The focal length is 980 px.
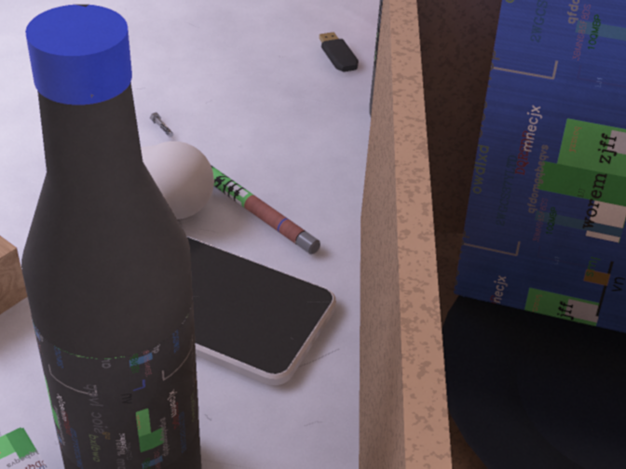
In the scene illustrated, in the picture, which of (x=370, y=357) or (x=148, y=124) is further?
(x=148, y=124)

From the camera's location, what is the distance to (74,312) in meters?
0.336

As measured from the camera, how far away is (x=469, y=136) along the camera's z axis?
20.89 inches

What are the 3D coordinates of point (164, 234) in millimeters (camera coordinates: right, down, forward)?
(-52, 0, 341)

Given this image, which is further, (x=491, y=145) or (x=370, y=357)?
(x=491, y=145)

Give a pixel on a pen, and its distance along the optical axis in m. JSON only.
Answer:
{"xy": [265, 212], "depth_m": 0.575}

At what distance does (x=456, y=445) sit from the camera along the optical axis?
0.466 m

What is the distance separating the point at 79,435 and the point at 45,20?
170 millimetres

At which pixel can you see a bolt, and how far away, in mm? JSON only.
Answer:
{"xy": [161, 124], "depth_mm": 641}

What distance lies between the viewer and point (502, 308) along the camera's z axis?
518 millimetres

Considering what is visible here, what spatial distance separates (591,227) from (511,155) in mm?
53

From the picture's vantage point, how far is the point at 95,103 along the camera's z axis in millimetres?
298

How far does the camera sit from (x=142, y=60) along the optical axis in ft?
2.314

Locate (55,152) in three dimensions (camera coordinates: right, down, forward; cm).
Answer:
(-8.1, -2.6, 31.1)

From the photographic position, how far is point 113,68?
0.962 feet

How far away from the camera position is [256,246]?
0.566m

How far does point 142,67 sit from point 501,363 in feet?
1.145

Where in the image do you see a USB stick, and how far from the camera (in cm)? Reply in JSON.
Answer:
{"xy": [338, 52], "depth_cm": 71.2}

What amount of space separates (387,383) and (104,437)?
12.2 cm

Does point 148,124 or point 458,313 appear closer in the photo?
point 458,313
